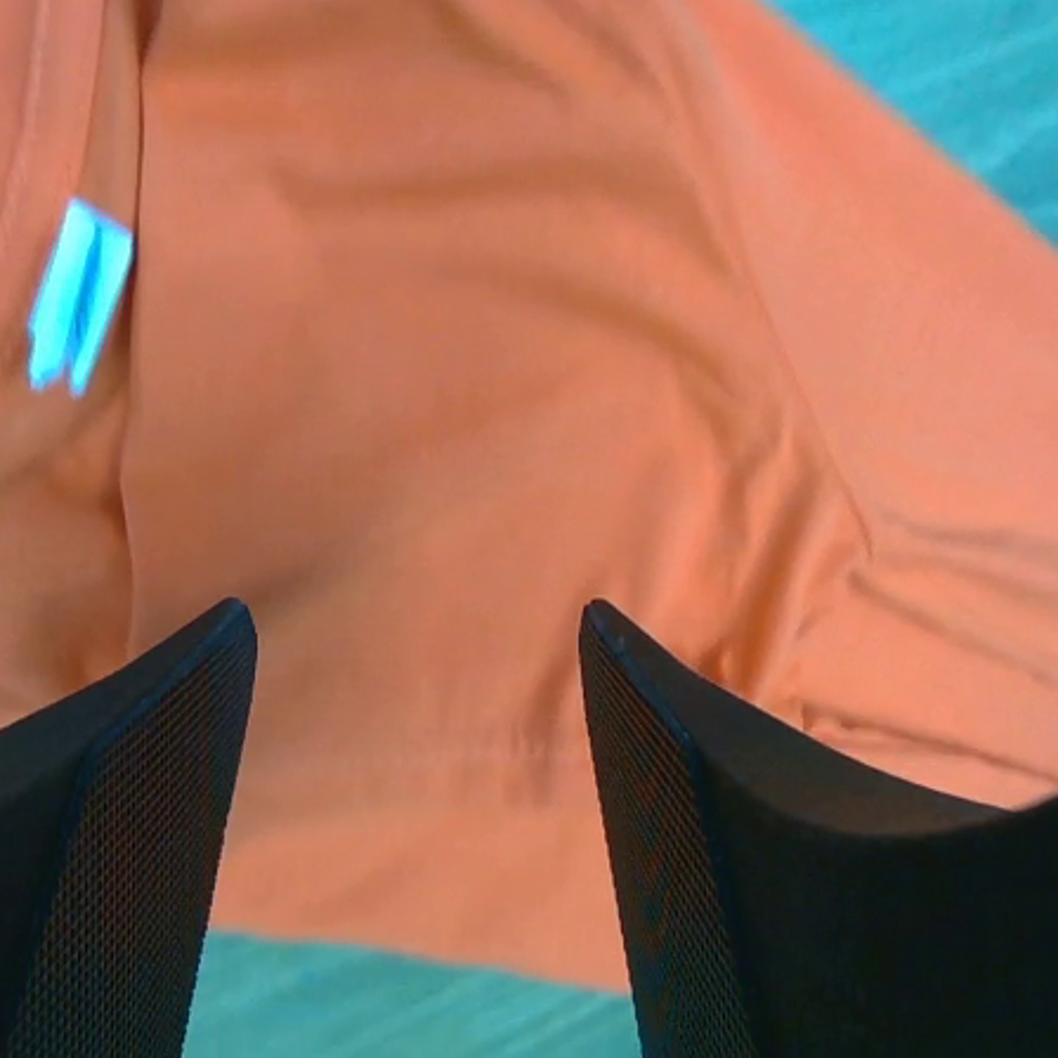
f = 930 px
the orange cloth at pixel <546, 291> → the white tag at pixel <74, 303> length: 96 millimeters.
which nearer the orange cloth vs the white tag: The white tag.
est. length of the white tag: 33 millimeters.
